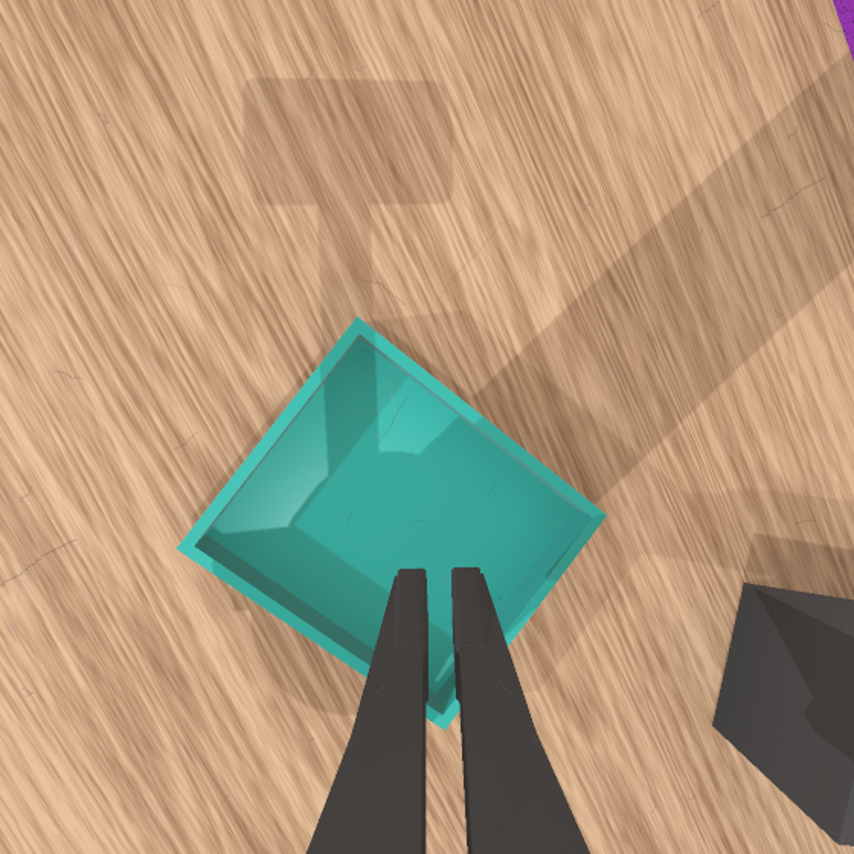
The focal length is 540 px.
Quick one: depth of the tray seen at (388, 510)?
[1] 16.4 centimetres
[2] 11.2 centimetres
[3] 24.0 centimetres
[1]
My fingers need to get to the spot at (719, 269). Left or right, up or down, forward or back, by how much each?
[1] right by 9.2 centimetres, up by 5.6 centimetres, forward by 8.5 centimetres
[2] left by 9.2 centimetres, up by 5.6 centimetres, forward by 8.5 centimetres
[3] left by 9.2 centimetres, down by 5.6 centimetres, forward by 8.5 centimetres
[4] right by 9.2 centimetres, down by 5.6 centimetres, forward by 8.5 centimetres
[1]
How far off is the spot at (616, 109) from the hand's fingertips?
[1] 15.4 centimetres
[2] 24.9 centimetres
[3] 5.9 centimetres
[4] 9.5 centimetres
[1]
